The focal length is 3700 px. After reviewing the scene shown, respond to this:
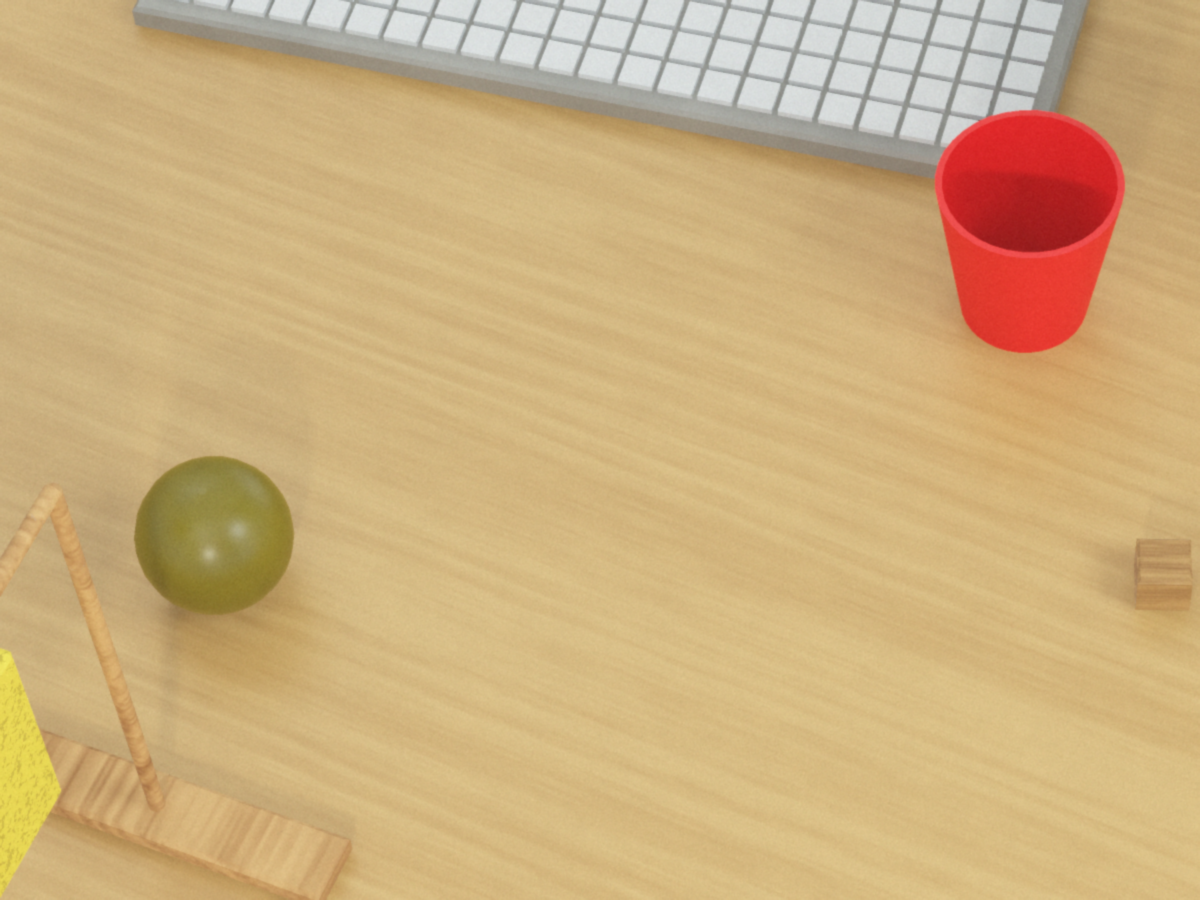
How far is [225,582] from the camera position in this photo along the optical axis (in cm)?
152.4

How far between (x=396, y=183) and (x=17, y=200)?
0.175 meters

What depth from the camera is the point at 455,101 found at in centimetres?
172.0

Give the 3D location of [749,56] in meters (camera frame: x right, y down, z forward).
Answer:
(0.069, -0.181, 1.706)

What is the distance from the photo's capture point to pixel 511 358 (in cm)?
163.4

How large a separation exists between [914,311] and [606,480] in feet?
0.526

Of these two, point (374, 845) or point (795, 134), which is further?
point (795, 134)

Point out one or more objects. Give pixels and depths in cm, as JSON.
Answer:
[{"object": "ball", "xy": [214, 535], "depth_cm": 151.8}, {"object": "cup", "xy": [1027, 208], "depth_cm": 162.5}]

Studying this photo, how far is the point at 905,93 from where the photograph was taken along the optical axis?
1.683 m

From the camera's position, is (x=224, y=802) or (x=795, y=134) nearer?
(x=224, y=802)

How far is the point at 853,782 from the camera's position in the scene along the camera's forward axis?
4.931 ft

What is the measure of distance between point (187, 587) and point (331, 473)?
4.18 inches

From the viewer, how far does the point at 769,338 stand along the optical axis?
1632mm

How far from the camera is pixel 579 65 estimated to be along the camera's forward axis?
5.608 ft

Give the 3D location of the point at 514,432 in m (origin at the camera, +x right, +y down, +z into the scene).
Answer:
(-0.037, -0.008, 1.612)

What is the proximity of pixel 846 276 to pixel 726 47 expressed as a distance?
0.436 feet

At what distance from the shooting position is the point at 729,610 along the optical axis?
1.553m
